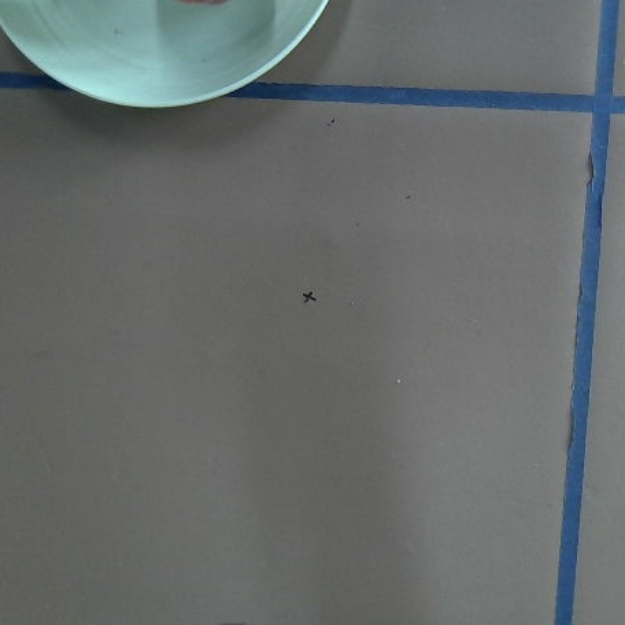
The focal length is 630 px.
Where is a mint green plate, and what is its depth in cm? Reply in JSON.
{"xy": [97, 28], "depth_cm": 38.7}
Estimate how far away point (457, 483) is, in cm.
38.5
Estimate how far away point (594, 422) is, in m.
0.379
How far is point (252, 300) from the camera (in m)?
0.392
